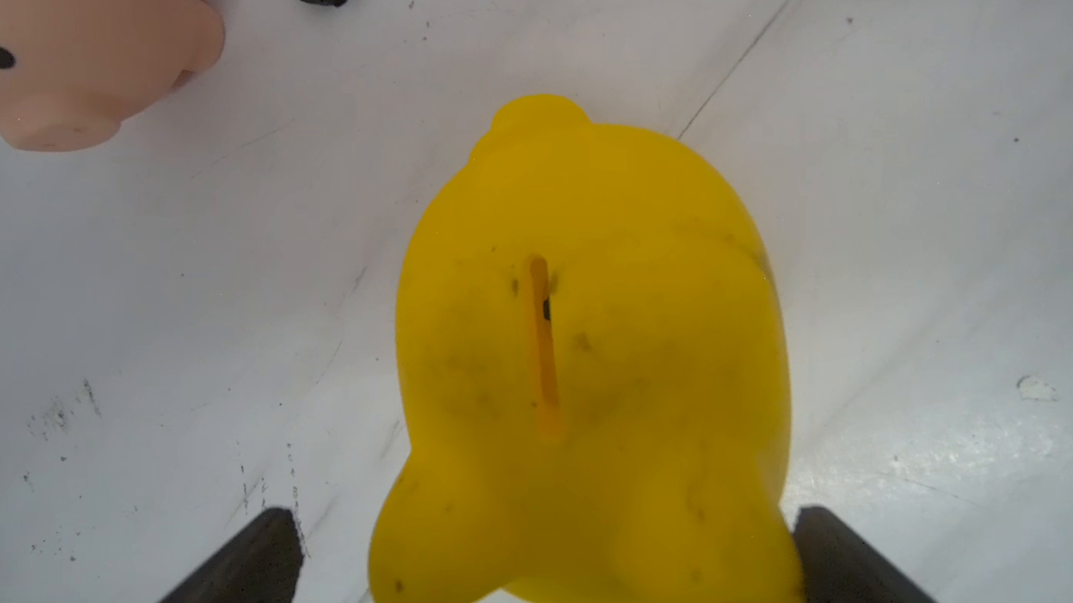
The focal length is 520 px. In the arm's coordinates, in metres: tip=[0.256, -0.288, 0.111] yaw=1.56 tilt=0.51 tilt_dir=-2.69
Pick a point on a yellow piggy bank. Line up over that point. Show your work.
Yellow piggy bank: pixel (591, 330)
Where the gripper would land: (612, 386)
Gap right in the picture: about 0.009 m (measured in the arm's xy plane; from this camera angle, the point appears left of the landing spot)
Gap up in the picture: about 0.036 m
Picture right, in the arm's axes = (cos(yaw), sin(yaw)) = (cos(1.56), sin(1.56)) = (0.011, 1.000)
Picture up, in the arm's axes = (-sin(yaw), cos(yaw)) = (-1.000, 0.011)
Move = gap right * picture right + gap up * picture up = 0.009 * (0.011, 1.000) + 0.036 * (-1.000, 0.011) = (-0.036, 0.009) m
Target = tip + move = (0.256, -0.288) + (-0.036, 0.009) = (0.220, -0.279) m
Length of the move = sqrt((-0.036)^2 + 0.009^2) = 0.037 m
Already lined up (within 0.02 m)? 0.037 >= 0.02, so no
